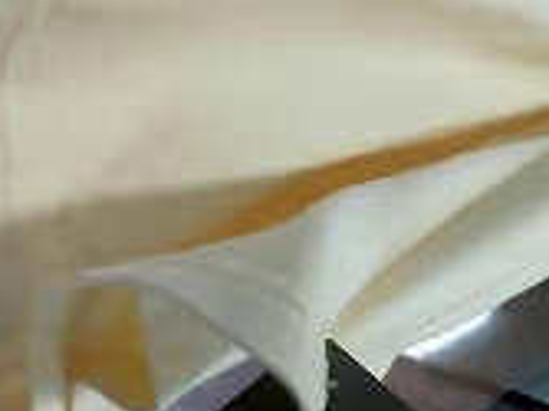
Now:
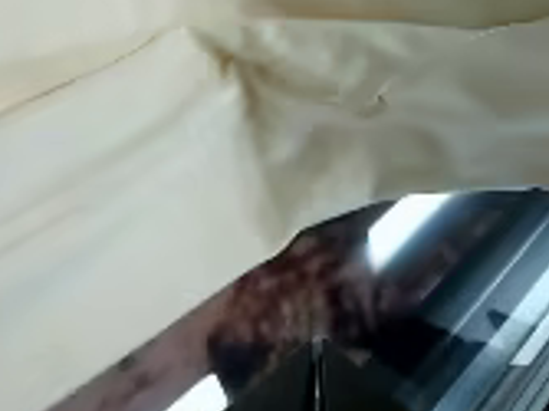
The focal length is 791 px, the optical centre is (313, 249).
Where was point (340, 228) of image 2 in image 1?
out of view
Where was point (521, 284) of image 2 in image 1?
out of view
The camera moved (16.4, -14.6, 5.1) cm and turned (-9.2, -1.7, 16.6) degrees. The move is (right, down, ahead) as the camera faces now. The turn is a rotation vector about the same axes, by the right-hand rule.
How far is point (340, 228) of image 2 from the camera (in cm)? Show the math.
Same point in image 1: out of view, so can't triangulate
Depth ≈ 46.9 cm
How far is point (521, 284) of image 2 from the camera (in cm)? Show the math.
Same point in image 1: out of view, so can't triangulate
Depth ≈ 67.1 cm
